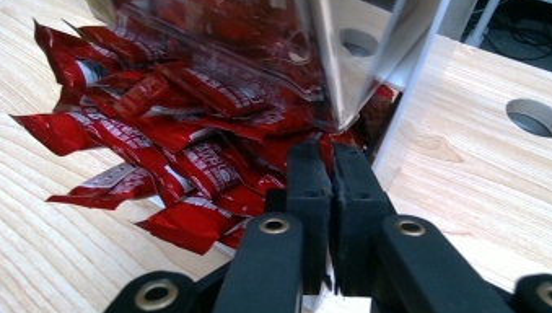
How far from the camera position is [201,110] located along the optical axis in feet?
0.422

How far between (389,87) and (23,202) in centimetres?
23.4

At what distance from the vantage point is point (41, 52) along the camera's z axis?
33.6 cm

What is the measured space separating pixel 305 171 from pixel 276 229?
2.1cm

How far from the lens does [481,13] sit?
5.175 feet

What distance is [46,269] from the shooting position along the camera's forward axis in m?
0.202

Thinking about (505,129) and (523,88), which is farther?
(523,88)

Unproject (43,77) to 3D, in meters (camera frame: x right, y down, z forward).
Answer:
(-0.200, -0.068, 0.313)

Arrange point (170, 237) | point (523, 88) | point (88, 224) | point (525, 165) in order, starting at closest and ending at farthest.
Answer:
point (170, 237) → point (88, 224) → point (525, 165) → point (523, 88)

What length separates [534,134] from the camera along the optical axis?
0.984ft

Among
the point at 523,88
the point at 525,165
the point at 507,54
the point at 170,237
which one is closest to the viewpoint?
the point at 170,237

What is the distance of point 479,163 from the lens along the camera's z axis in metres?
0.260

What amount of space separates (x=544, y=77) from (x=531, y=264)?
22.3cm

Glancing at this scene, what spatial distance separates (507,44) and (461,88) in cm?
160.5

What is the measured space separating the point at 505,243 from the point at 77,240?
0.863 feet

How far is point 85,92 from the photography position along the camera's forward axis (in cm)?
14.2

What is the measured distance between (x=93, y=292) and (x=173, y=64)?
0.149m

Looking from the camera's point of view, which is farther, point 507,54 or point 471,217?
point 507,54

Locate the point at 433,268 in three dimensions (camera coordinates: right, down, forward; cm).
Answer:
(2.7, 1.9, 5.9)

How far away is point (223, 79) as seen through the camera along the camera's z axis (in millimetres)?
103

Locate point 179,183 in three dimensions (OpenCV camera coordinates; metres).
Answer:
(-0.034, 0.010, 0.127)

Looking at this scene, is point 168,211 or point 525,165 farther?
point 525,165

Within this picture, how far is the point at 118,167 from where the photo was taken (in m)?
0.136
